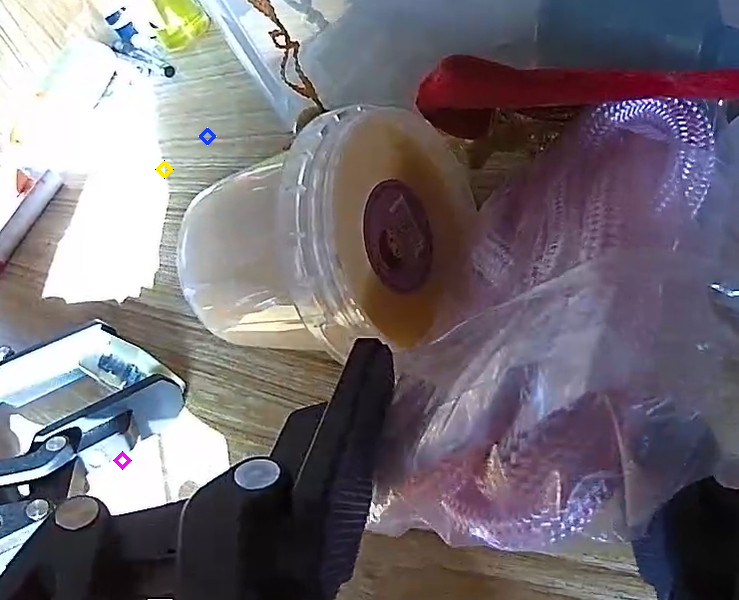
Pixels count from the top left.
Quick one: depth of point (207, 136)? About 29.3 cm.
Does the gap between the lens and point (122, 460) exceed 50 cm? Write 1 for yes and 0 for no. 0
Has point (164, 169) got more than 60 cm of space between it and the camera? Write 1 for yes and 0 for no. 0
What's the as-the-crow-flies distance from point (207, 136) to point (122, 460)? About 16.7 cm.
